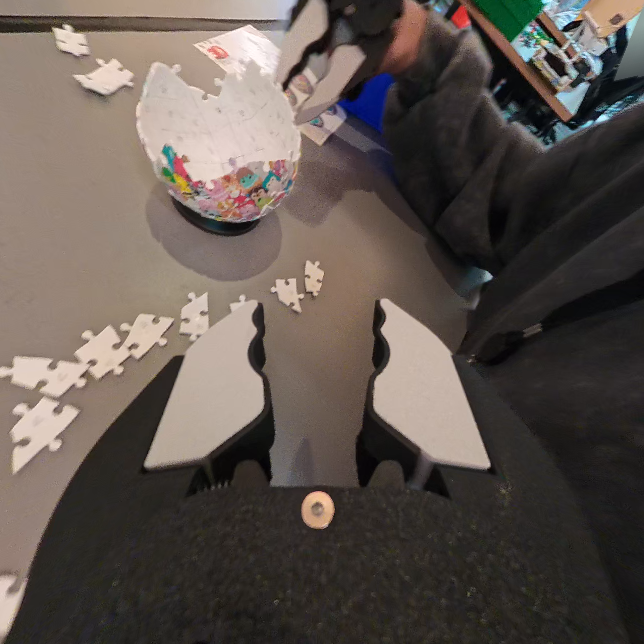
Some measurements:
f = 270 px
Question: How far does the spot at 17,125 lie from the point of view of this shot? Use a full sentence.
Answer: The spot at 17,125 lies at roughly 23.6 centimetres from the camera.

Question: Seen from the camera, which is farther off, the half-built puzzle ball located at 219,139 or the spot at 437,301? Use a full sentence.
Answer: Of the half-built puzzle ball located at 219,139 and the spot at 437,301, the one with the larger depth is the spot at 437,301.

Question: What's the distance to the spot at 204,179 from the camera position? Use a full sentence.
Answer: From the lens, the spot at 204,179 is about 20.1 centimetres away.

